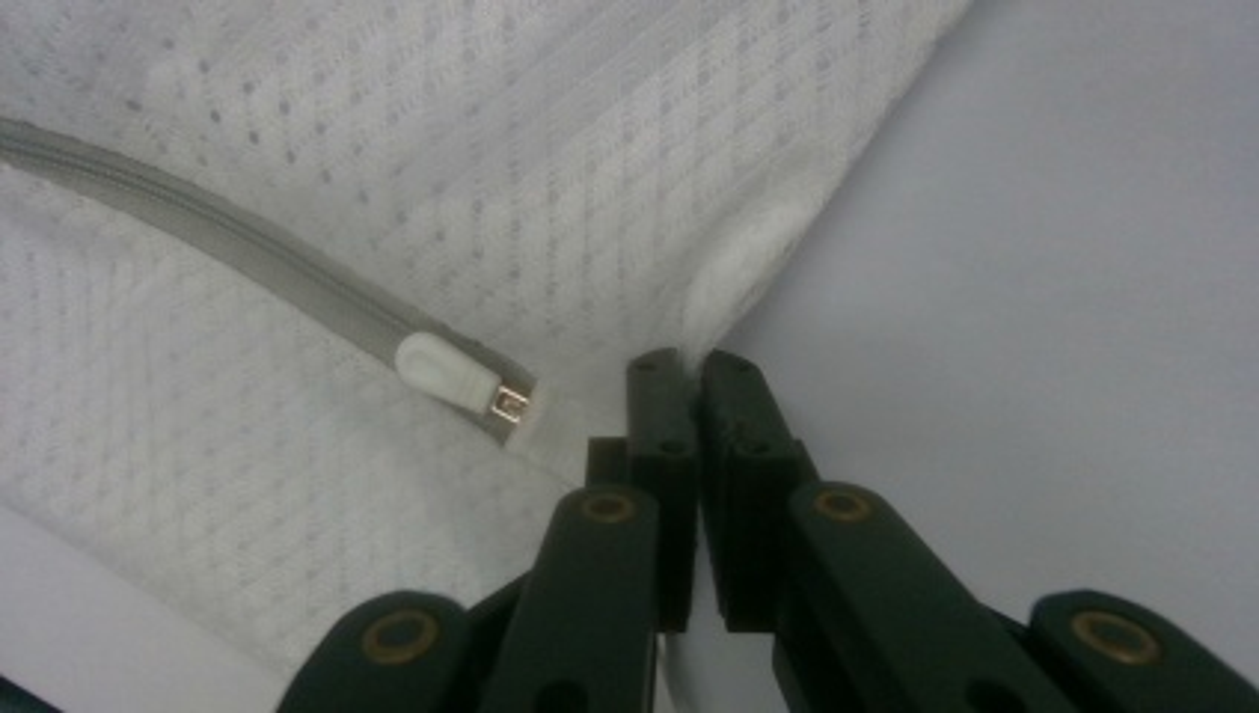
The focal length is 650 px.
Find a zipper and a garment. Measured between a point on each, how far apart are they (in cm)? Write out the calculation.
Zipper: pixel (446, 363), depth ≈ 12.5 cm
Garment: pixel (556, 164), depth ≈ 12.6 cm
Difference in the image plane ≈ 4.4 cm
Depth difference = 12.6 - 12.5 = 0.1 cm
Straight-line distance = √(difference in the image plane² + depth difference²) = √(4.4² + 0.1²) = 4.4 cm
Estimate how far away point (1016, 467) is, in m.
0.12
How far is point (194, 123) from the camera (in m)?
0.13
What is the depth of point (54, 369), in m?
0.15
